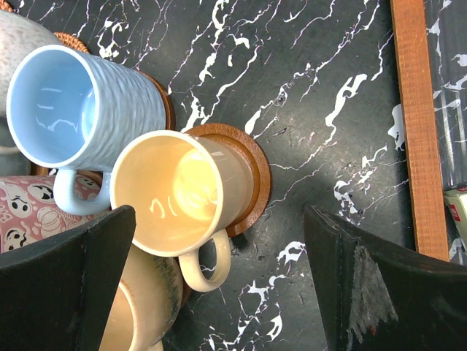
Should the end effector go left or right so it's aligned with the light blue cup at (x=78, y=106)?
left
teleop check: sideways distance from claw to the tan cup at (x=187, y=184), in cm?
left by 2.8
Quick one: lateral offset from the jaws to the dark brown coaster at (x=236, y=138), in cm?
right by 1.2
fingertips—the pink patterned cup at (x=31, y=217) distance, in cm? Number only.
15.8
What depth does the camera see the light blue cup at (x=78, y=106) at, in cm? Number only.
26.8
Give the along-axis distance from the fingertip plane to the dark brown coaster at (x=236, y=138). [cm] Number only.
11.3
